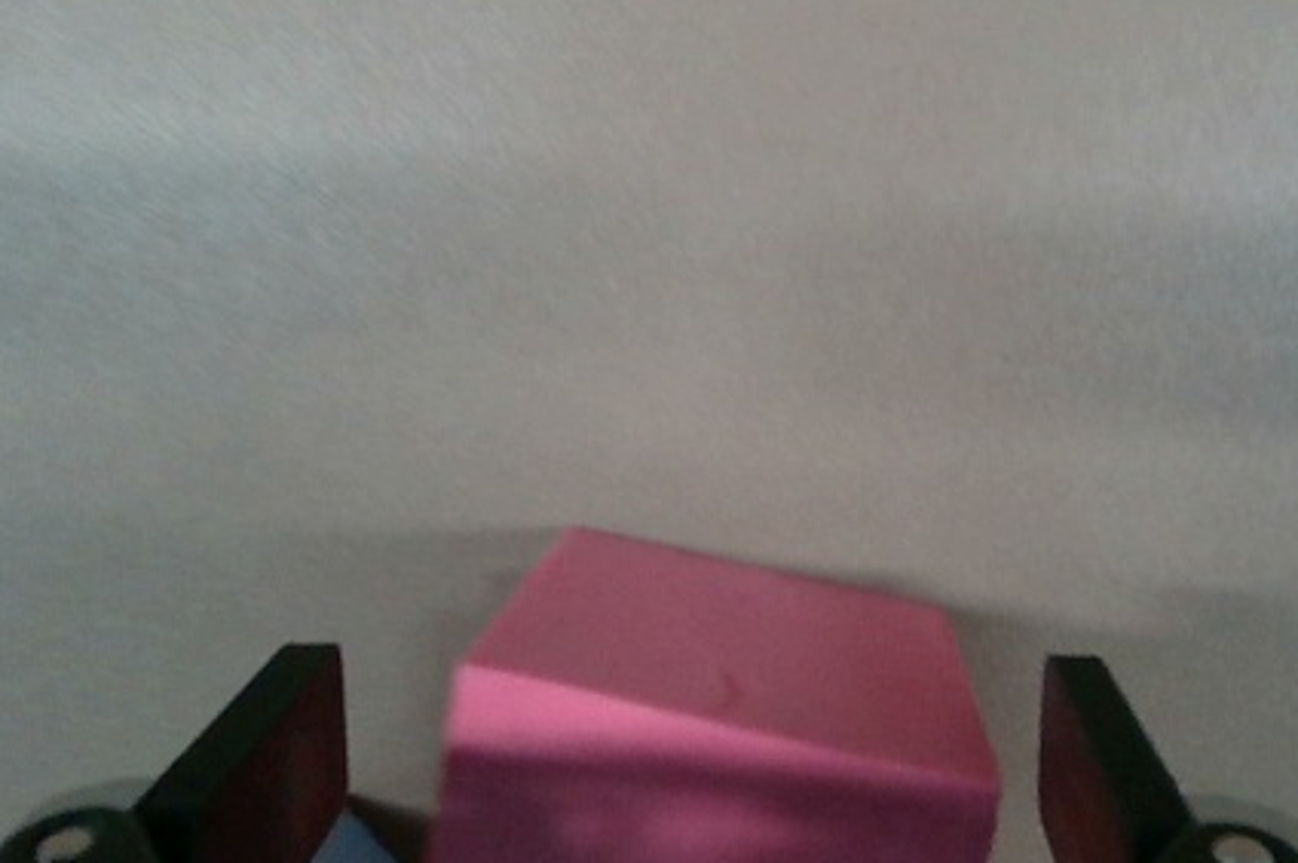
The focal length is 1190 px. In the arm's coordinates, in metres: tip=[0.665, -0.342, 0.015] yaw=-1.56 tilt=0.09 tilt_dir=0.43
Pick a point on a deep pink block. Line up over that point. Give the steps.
Deep pink block: pixel (720, 769)
Where the gripper would land: (694, 712)
Offset right in the picture ≈ 0.007 m
Offset up in the picture ≈ 0.009 m (as if seen from straight overhead; perspective puts the point's pixel below the landing spot)
Picture right, in the arm's axes = (cos(yaw), sin(yaw)) = (cos(-1.56), sin(-1.56)) = (0.011, -1.000)
Picture up, in the arm's axes = (-sin(yaw), cos(yaw)) = (1.000, 0.011)
Move = offset right · picture right + offset up · picture up = 0.007 · (0.011, -1.000) + 0.009 · (1.000, 0.011) = (0.009, -0.007) m
New position = tip + move = (0.665, -0.342) + (0.009, -0.007) = (0.674, -0.349) m
Distance to move = √(0.009² + (-0.007)²) = 0.011 m
Lined up before the move (within 0.02 m)? 0.011 < 0.02, so yes
